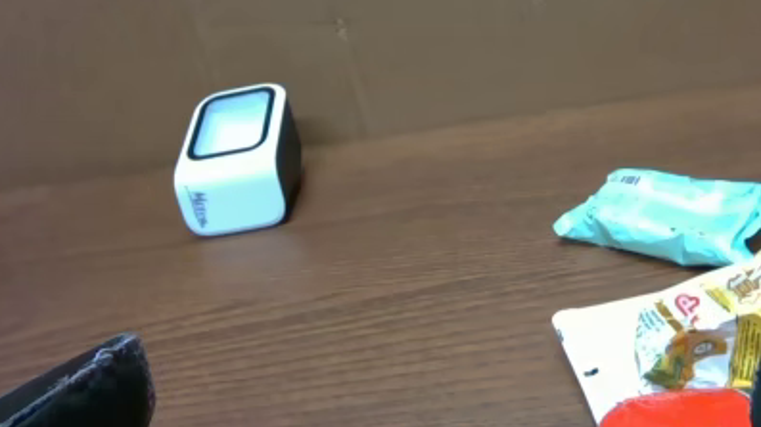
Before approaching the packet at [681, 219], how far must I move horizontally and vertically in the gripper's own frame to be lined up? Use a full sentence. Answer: In the end effector's frame, pointing the fingers straight at the packet at [681, 219] calls for a shift of 0.144 m to the right and 0.130 m down.
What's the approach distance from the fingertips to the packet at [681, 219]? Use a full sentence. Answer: Counting only the direction the gripper points, the packet at [681, 219] is ahead of the jaw tips by 0.264 m.
